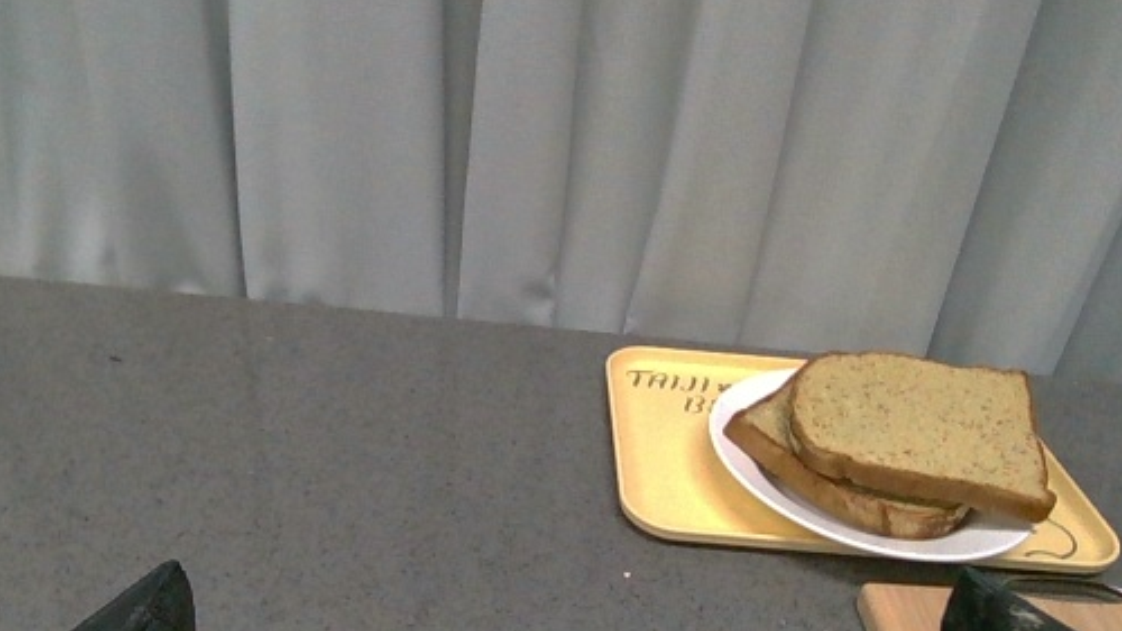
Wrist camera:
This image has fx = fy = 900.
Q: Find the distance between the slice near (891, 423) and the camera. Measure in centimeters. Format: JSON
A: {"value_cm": 53.5}
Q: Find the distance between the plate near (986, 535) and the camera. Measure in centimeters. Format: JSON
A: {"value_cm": 51.6}
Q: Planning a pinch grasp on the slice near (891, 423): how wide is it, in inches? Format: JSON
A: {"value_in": 5.8}
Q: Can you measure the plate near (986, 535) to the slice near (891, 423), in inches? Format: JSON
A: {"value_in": 3.2}
